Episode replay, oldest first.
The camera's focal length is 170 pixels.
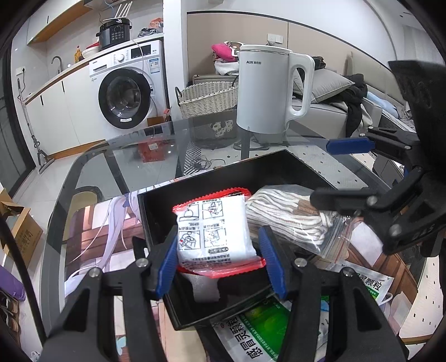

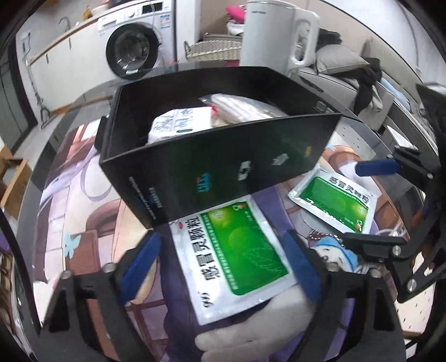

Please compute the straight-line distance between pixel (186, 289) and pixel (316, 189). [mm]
143 millimetres.
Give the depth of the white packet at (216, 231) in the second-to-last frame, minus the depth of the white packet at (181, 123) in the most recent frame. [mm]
-20 millimetres.
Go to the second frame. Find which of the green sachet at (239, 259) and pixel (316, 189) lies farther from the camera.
Pixel (316, 189).
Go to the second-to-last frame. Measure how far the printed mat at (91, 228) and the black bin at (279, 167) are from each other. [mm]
280 millimetres.
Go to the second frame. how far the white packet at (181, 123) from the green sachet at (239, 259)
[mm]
112 millimetres.
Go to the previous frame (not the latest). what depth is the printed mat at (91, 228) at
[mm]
195 millimetres.
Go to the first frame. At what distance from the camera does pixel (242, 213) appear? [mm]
113 millimetres.
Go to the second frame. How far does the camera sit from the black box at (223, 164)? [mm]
103 millimetres.
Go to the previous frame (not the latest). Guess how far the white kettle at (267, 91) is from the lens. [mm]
347 millimetres.
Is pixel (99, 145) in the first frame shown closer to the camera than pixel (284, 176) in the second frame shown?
No.
